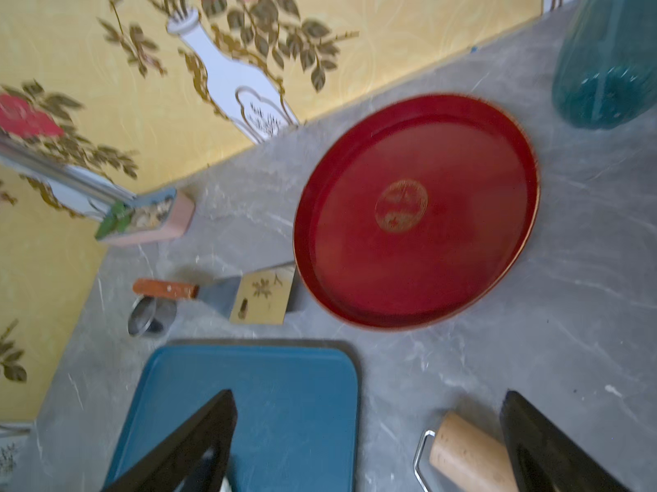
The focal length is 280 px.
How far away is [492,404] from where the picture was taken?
22.3 centimetres

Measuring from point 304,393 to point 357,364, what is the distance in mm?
69

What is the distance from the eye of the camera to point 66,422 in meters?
0.55

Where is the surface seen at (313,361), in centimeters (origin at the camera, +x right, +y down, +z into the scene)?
(-1.5, 12.6, 32.7)

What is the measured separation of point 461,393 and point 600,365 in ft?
0.36

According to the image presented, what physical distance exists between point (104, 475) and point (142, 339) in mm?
179

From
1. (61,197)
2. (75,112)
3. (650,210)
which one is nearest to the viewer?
(650,210)

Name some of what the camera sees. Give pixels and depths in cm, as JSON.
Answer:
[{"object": "red plate", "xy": [415, 210], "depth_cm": 33.5}]

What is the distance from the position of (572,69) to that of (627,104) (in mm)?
58

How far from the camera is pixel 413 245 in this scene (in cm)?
31.7

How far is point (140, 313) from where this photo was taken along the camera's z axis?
20.57 inches

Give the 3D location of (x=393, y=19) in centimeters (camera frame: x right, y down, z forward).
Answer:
(9.9, -31.4, 40.4)

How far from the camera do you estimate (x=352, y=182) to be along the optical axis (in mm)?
411

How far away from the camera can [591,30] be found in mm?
212

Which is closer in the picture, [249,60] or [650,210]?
[650,210]

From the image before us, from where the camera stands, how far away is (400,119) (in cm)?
39.9

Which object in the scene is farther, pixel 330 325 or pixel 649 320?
pixel 330 325

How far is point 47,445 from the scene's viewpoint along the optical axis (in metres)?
0.55
